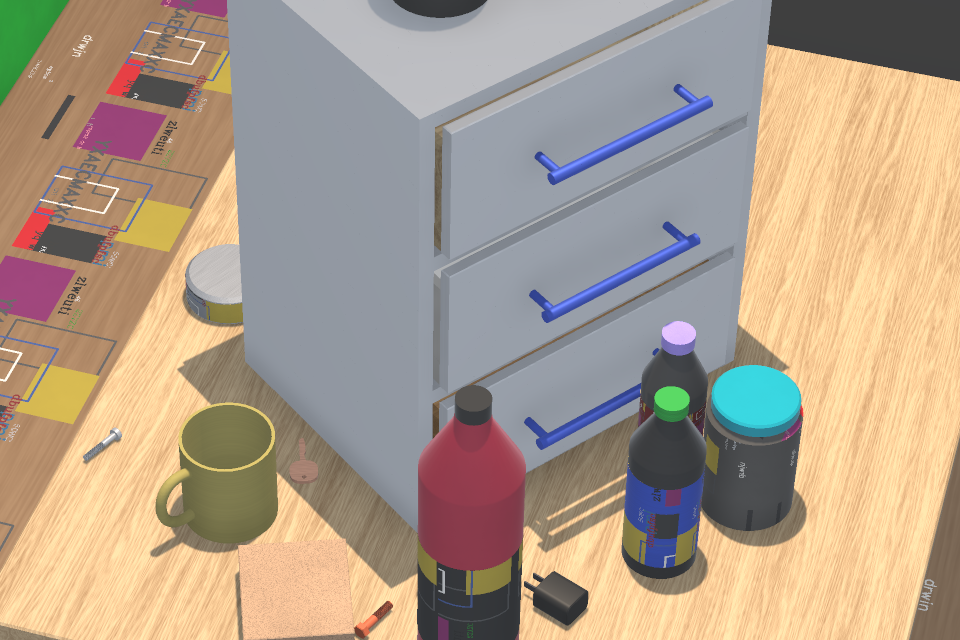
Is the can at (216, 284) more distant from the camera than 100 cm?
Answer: Yes
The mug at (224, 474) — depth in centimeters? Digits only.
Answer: 262
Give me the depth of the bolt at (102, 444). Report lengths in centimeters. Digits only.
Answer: 276
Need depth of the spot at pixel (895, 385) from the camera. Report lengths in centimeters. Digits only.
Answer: 284
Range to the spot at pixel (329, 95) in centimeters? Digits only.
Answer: 247
